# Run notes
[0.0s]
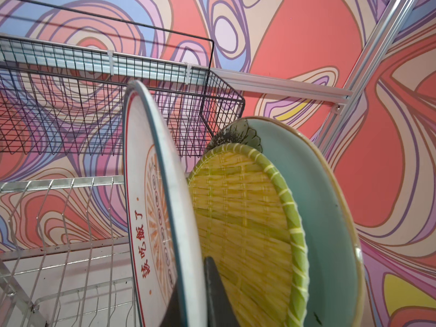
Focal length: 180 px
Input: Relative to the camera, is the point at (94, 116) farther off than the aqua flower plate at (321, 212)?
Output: Yep.
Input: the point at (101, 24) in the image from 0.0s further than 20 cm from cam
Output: Yep.
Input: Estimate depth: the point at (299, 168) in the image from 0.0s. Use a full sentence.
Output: In camera coordinates, the point at (299, 168) in the image from 0.0s has a depth of 13.0 cm.
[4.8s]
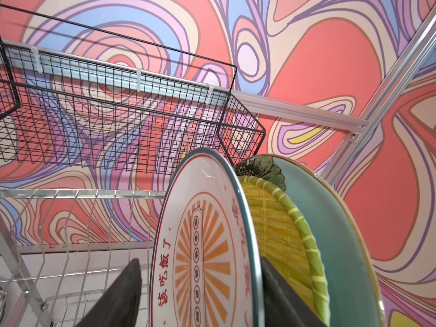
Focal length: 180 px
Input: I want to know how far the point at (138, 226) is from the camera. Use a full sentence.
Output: In camera coordinates, the point at (138, 226) has a depth of 53.3 cm.
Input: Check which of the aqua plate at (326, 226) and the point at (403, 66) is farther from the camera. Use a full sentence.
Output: Comparing the point at (403, 66) and the aqua plate at (326, 226), the more distant object is the point at (403, 66).
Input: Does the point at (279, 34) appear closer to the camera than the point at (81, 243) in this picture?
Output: Yep.
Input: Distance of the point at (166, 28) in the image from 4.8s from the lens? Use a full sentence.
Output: Measured from the camera, the point at (166, 28) in the image from 4.8s is 32.2 cm away.
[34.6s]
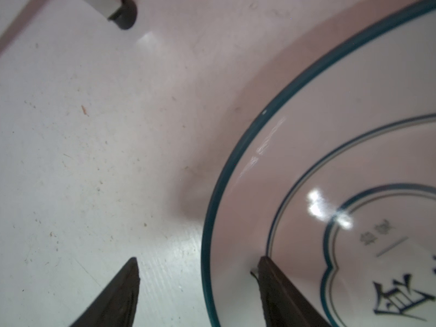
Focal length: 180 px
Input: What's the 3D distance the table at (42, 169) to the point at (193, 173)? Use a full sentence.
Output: The segment joining the table at (42, 169) and the point at (193, 173) has a length of 13.2 cm.
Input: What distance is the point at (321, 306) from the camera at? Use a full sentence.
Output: As far as I can tell, the point at (321, 306) is 10.5 cm from the camera.
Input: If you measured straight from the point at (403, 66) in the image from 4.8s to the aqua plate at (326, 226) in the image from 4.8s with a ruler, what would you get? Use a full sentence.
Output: The estimated distance from the aqua plate at (326, 226) in the image from 4.8s to the point at (403, 66) in the image from 4.8s is 55.2 cm.
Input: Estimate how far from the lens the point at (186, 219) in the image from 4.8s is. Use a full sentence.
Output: Relative to the camera, the point at (186, 219) in the image from 4.8s sits at a depth of 17.1 cm.
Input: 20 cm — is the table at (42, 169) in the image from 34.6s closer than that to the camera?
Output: Yep.
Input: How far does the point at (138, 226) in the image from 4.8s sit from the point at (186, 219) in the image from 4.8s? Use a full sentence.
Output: As the crow flies, the point at (186, 219) in the image from 4.8s to the point at (138, 226) in the image from 4.8s is 44.1 cm.
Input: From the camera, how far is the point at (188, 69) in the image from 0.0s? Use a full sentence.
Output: Relative to the camera, the point at (188, 69) in the image from 0.0s sits at a depth of 32.9 cm.
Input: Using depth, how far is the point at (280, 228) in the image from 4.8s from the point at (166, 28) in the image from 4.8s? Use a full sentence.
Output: The vector from the point at (280, 228) in the image from 4.8s to the point at (166, 28) in the image from 4.8s has a length of 35.4 cm.
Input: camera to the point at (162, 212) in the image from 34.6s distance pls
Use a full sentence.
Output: As far as I can tell, the point at (162, 212) in the image from 34.6s is 11.7 cm from the camera.
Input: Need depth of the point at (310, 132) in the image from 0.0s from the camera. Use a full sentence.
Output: The z-distance from the camera to the point at (310, 132) in the image from 0.0s is 59.8 cm.
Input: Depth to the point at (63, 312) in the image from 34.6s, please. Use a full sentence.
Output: From where the picture was taken, the point at (63, 312) in the image from 34.6s is about 15.7 cm away.
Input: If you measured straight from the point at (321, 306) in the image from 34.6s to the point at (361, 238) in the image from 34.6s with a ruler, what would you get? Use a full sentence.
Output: As the crow flies, the point at (321, 306) in the image from 34.6s to the point at (361, 238) in the image from 34.6s is 4.0 cm.
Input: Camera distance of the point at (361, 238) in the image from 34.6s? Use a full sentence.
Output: The depth of the point at (361, 238) in the image from 34.6s is 9.8 cm.
